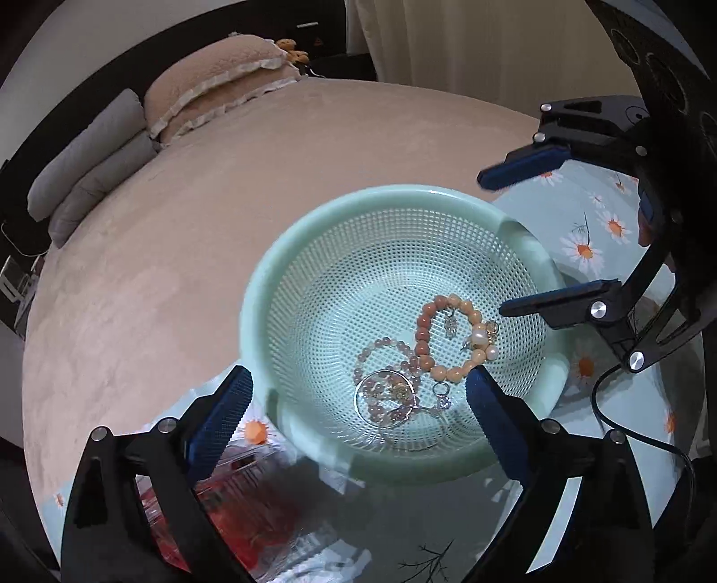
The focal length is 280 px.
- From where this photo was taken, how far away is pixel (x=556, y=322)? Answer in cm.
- It's about 10cm away.
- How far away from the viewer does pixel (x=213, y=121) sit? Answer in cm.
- Depth: 81cm.
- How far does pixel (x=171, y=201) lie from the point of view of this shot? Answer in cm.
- 44cm from the camera.
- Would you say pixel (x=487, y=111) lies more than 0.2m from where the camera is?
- yes
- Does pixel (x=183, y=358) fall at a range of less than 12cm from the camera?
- no
